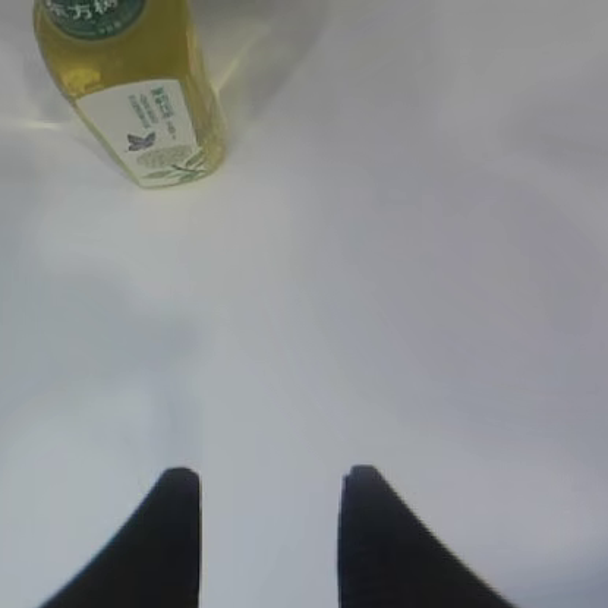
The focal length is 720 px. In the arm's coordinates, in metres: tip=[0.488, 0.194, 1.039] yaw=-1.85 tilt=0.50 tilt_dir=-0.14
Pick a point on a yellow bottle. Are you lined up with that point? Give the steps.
Yellow bottle: at (123, 59)
Spot straight below the gripper: (298, 450)
Offset right in the picture ≈ -0.066 m
Offset up in the picture ≈ 0.156 m
Picture right, in the arm's axes = (cos(yaw), sin(yaw)) = (cos(-1.85), sin(-1.85)) = (-0.276, -0.961)
Picture up, in the arm's axes = (-sin(yaw), cos(yaw)) = (0.961, -0.276)
Move = offset right × picture right + offset up × picture up = -0.066 × (-0.276, -0.961) + 0.156 × (0.961, -0.276) = (0.168, 0.020) m
Target = tip + move = (0.488, 0.194) + (0.168, 0.020) = (0.656, 0.214) m
Length of the move = √(0.168² + 0.020²) = 0.169 m
Lined up (within 0.02 m)? 0.169 ≥ 0.02, so no
